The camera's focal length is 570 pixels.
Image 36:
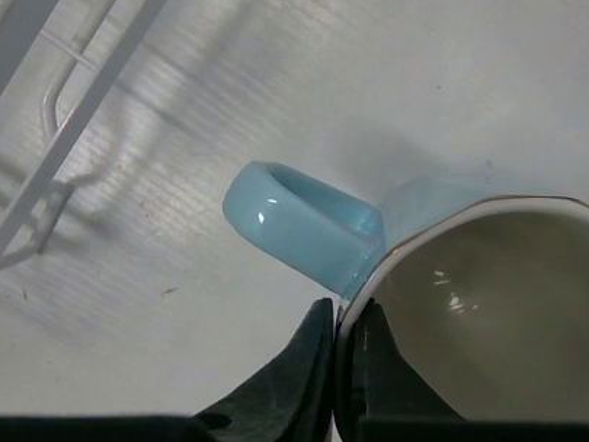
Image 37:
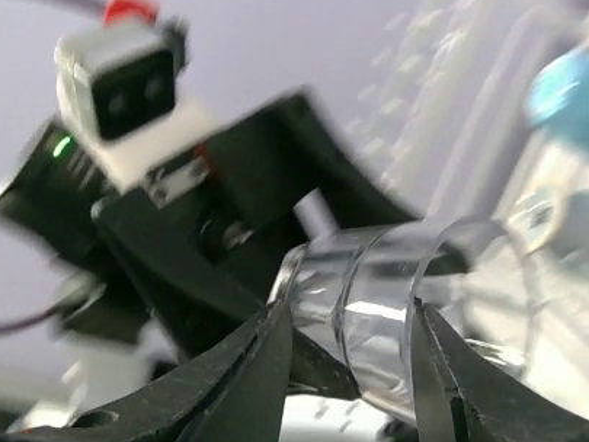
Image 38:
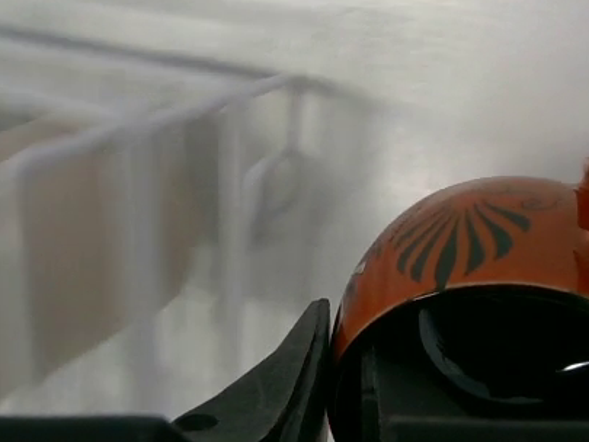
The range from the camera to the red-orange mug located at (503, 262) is 9.6cm.
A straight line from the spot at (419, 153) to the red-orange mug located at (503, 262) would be 12.0cm long.
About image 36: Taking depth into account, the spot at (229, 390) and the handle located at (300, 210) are 13.7cm apart.
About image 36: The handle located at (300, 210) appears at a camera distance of 13.6cm.
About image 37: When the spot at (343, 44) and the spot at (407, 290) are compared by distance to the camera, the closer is the spot at (407, 290).
